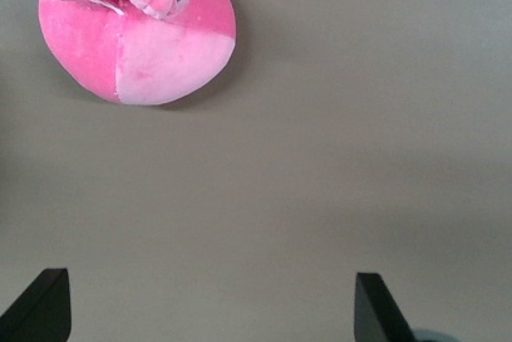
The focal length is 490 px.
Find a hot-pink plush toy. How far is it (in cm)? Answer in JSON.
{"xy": [139, 23], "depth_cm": 41.3}
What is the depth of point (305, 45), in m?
0.545
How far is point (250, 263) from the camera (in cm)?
58.6
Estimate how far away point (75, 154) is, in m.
0.570
